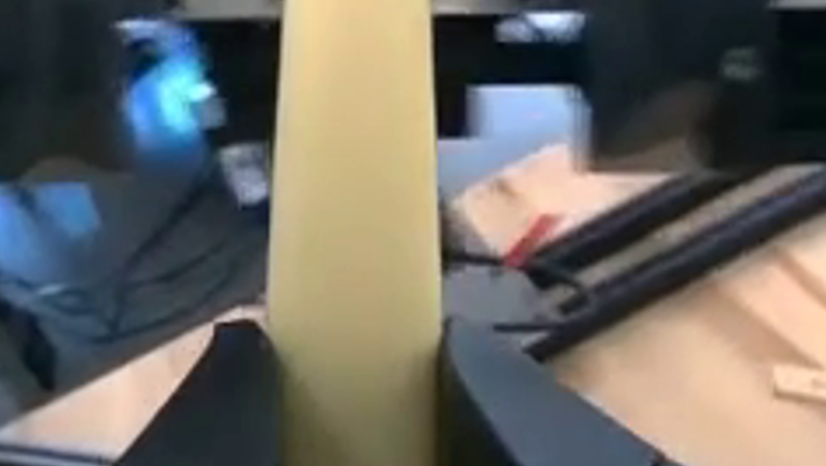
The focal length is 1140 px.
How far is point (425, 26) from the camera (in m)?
0.11
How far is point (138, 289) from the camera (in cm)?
205.2
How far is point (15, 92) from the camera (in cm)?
17.4
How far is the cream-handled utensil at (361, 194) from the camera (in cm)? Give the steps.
True size ≈ 1.5 cm
Edges: (274, 197), (435, 193)
Size in the image = √((435 − 274)² + (197 − 193)²) = 161 px
Depth = focal length × true size / size in the image = 1140 × 1.5 / 161 = 10.6 cm
